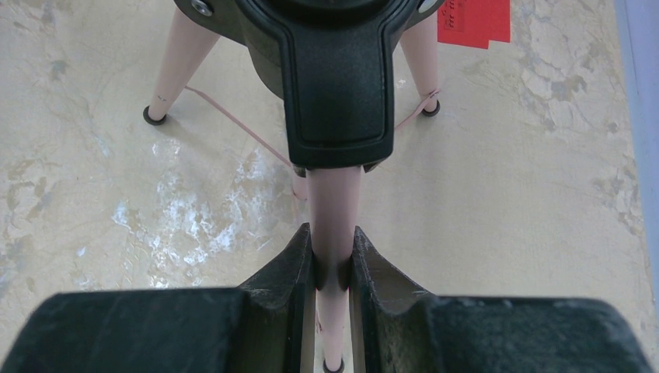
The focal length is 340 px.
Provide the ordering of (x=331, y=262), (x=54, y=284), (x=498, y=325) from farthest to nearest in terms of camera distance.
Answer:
(x=54, y=284), (x=331, y=262), (x=498, y=325)

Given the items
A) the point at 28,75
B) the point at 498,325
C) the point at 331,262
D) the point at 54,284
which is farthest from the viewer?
the point at 28,75

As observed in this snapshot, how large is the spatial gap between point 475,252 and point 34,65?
1.592ft

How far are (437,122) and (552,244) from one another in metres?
0.182

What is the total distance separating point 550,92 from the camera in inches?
15.32

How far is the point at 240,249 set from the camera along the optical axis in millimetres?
328

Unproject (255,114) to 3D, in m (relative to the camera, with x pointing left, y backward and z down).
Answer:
(0.083, -0.348, -0.079)

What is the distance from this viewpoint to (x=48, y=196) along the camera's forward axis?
31.6 cm

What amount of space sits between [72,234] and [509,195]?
17.36 inches

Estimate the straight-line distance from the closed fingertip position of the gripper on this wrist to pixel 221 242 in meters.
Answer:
0.211

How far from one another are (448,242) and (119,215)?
327mm

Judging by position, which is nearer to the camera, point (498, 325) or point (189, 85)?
point (498, 325)

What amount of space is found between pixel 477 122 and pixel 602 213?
6.88 inches

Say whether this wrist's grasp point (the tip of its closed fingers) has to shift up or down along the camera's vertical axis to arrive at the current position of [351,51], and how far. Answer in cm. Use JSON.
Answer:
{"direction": "up", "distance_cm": 5.8}

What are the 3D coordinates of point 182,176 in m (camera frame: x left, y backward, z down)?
(0.151, -0.332, -0.014)

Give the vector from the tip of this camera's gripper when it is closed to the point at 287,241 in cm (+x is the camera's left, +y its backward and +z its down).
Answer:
(4.6, -18.6, 2.3)

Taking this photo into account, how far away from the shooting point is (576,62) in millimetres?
399

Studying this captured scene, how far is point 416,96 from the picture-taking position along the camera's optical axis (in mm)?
370

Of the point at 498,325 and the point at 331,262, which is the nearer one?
the point at 498,325

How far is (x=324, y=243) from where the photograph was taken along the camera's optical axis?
0.102m

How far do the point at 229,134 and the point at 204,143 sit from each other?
26 mm

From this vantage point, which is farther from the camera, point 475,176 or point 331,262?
point 475,176

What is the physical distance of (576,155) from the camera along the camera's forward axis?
0.382m

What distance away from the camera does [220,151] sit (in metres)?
0.339

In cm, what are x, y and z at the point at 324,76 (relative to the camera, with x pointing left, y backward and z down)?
(0.3, -7.8, -2.7)

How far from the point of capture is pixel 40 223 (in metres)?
0.312

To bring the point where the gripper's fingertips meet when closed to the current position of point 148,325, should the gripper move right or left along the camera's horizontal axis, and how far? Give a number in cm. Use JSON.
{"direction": "left", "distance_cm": 1.6}
